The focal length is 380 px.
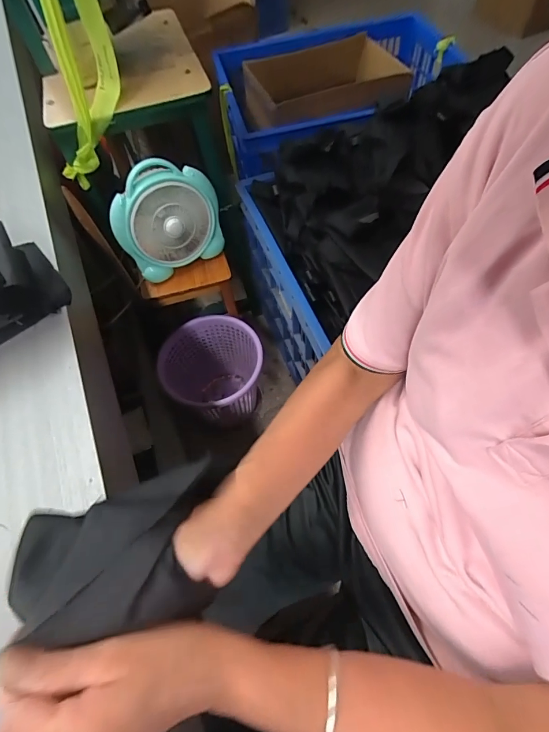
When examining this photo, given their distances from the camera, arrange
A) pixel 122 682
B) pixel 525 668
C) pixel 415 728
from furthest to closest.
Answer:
pixel 525 668 > pixel 415 728 > pixel 122 682

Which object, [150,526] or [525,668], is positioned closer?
[150,526]

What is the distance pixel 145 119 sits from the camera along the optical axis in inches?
30.59

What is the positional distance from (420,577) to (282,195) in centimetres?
76.3

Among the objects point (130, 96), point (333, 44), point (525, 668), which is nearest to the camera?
point (525, 668)

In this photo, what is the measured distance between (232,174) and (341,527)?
1.55m

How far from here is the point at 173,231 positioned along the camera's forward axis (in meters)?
0.85

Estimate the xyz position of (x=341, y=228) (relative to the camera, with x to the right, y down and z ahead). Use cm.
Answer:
(13.1, -26.7, 73.9)

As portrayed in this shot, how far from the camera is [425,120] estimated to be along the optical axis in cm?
77.0

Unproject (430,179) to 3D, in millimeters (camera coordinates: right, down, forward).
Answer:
(344, -411, 838)

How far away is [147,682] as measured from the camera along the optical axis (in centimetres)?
21.2

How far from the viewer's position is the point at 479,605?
0.939 ft

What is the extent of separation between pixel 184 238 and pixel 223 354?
0.36 m

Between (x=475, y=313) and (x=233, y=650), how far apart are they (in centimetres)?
26.3

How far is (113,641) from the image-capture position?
0.23m

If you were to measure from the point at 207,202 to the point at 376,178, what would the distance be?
1.246 feet

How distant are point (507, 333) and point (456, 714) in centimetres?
25.0

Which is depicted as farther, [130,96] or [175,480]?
[130,96]

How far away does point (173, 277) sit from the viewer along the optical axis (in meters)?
0.92

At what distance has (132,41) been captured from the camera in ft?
2.73

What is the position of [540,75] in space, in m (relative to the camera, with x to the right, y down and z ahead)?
(0.131, -0.144, 0.188)

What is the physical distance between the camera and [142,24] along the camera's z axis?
0.83 meters

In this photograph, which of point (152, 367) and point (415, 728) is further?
point (152, 367)
